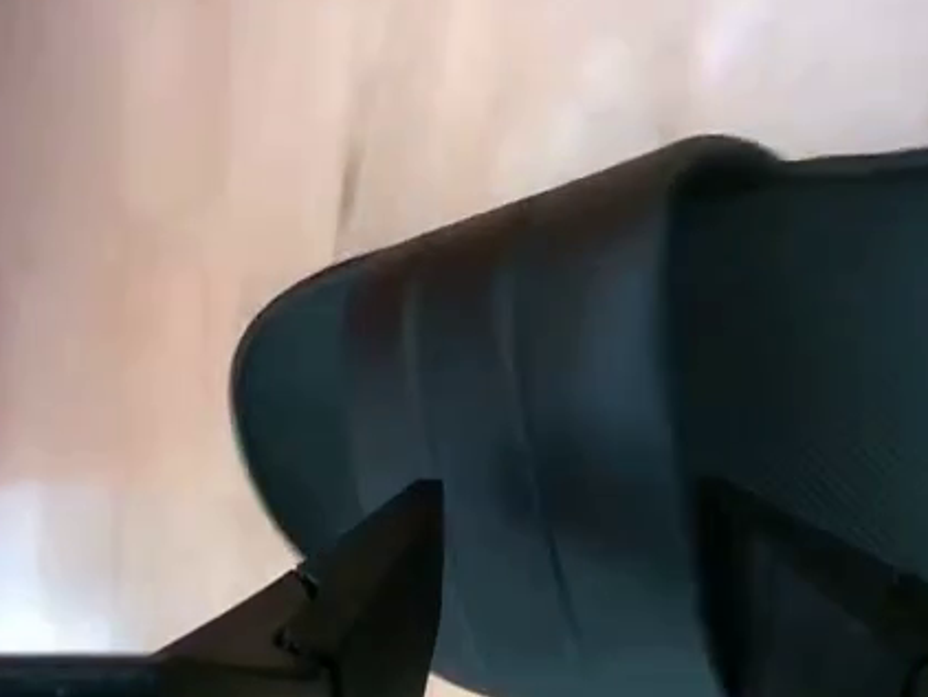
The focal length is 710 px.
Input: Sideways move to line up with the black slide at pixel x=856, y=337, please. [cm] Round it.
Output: right by 6 cm
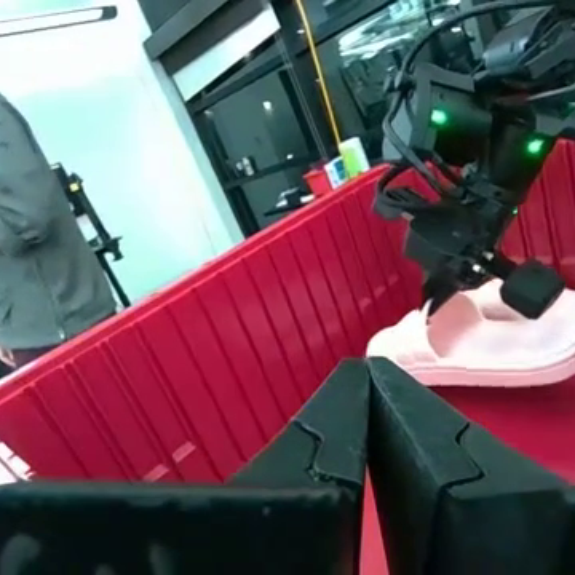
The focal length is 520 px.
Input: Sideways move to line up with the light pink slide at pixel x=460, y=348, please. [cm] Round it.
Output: right by 13 cm
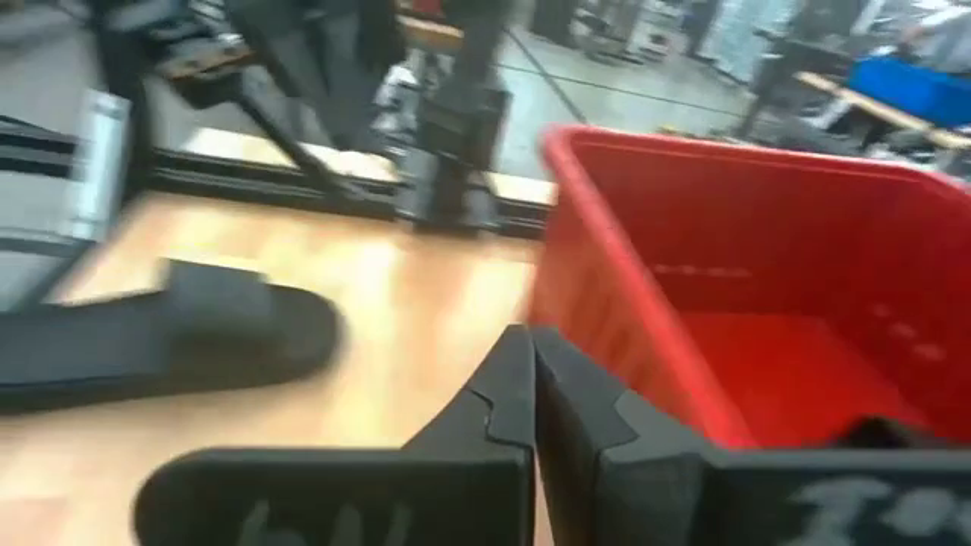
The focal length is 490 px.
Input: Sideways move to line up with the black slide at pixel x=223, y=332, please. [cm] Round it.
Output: left by 21 cm
